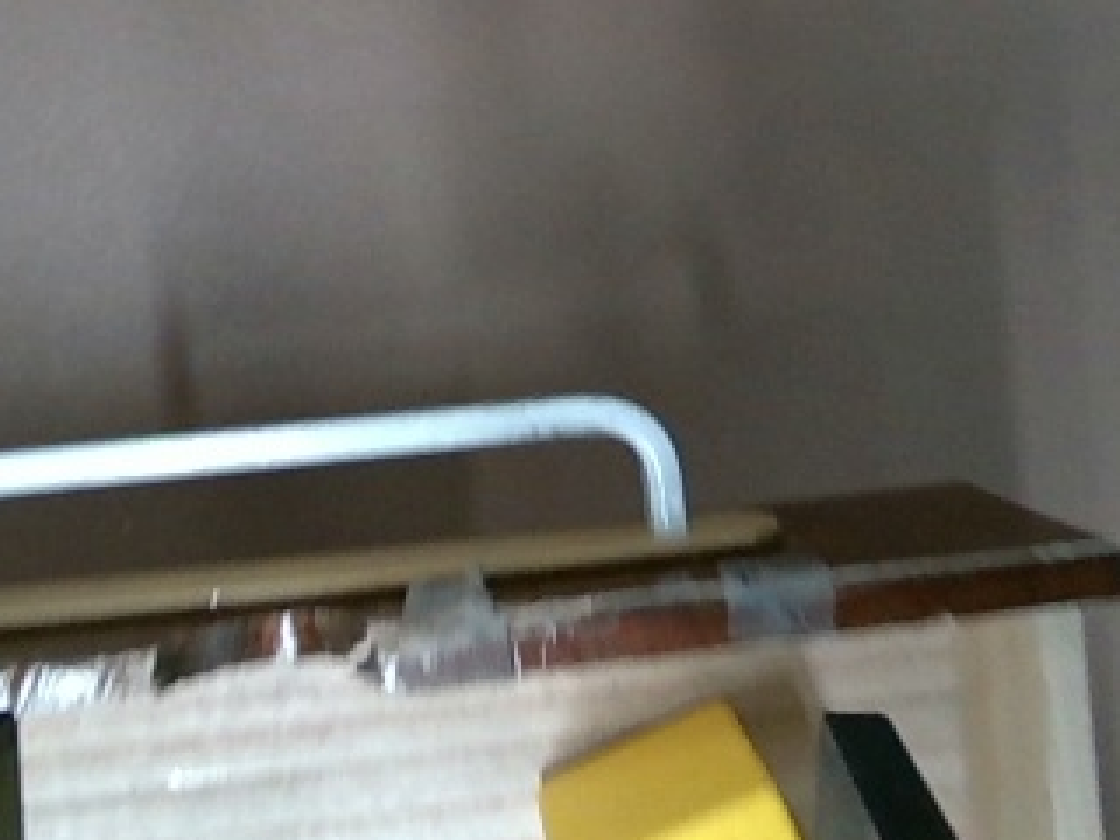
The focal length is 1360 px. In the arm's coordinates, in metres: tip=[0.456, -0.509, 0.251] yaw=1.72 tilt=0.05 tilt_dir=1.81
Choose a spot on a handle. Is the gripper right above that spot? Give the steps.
Handle: pixel (407, 432)
Where the gripper would land: (432, 431)
Offset right in the picture ≈ -0.006 m
Offset up in the picture ≈ -0.001 m
Picture right, in the arm's axes = (cos(yaw), sin(yaw)) = (cos(1.72), sin(1.72)) = (-0.149, 0.989)
Picture up, in the arm's axes = (-sin(yaw), cos(yaw)) = (-0.989, -0.149)
Move = offset right * picture right + offset up * picture up = -0.006 * (-0.149, 0.989) + (-0.001) * (-0.989, -0.149) = (0.002, -0.006) m
Goal = tip + move = (0.456, -0.509) + (0.002, -0.006) = (0.458, -0.515) m
Distance to move = sqrt(0.002^2 + (-0.006)^2) = 0.006 m
Lined up (within 0.02 m)? 0.006 < 0.02, so yes
